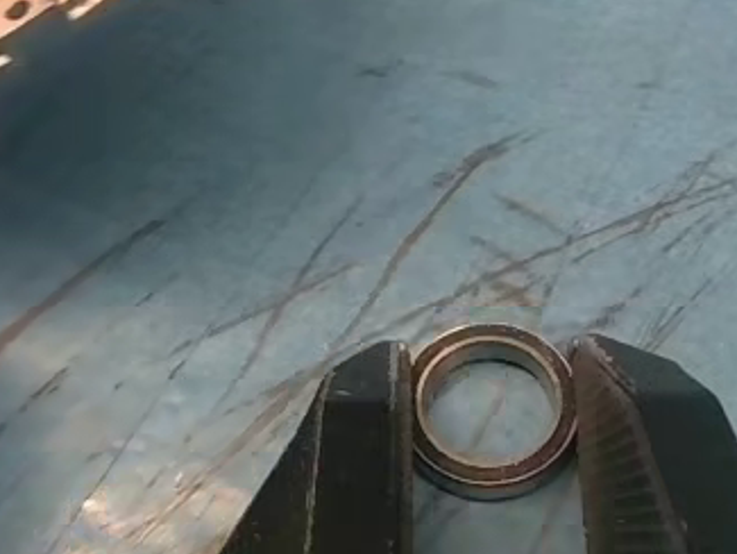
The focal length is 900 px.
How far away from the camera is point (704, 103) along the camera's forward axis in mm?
130

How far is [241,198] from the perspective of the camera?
0.427 ft

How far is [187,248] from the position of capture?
0.126 metres

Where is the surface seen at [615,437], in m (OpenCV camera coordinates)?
(0.023, 0.015, 0.083)

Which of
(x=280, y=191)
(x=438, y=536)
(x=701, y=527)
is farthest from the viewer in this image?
(x=280, y=191)

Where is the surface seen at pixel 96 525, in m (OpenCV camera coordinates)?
(-0.031, 0.028, 0.103)

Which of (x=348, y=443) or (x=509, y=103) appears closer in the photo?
(x=348, y=443)

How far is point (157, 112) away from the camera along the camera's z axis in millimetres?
144

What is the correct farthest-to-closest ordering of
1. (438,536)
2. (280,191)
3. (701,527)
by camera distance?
(280,191)
(438,536)
(701,527)

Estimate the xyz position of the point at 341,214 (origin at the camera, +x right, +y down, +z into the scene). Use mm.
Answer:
(-4, -9, 126)

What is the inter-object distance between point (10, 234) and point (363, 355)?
2.48 inches

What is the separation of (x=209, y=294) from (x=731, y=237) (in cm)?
6.9

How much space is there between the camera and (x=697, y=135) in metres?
0.126

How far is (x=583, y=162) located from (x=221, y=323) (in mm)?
55

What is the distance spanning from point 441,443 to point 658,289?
0.114ft

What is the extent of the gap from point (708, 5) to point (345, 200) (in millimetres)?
69

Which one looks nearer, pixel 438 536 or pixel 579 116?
pixel 438 536

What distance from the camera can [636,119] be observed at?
0.130 m

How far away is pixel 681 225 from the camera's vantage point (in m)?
0.117

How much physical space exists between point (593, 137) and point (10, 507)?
9.1cm

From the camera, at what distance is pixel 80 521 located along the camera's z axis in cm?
10.3

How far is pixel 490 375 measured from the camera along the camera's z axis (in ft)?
0.353

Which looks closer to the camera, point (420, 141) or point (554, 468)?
point (554, 468)
